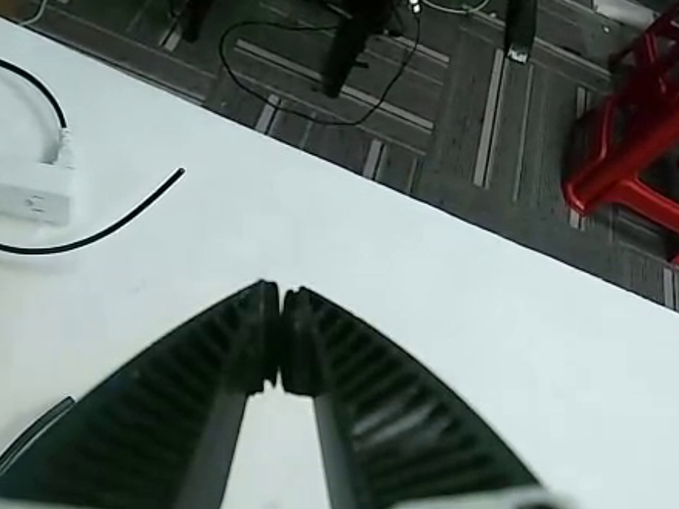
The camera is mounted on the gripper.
From the camera, how far is the spot at pixel [161, 395]?
0.10 metres
From the camera, how far is the spot at pixel [653, 364]?
0.50 metres
From the camera, how far is the spot at pixel [306, 105]?
1.55 metres
From the camera, how far is the spot at pixel [545, 105]?
1.81 metres
From the camera, how far is the spot at pixel [553, 13]?
2.02 metres
From the camera, how far is the spot at pixel [520, 324]?
0.47 metres
How far from the camera would you say the spot at pixel [650, 40] is?
1.89 metres
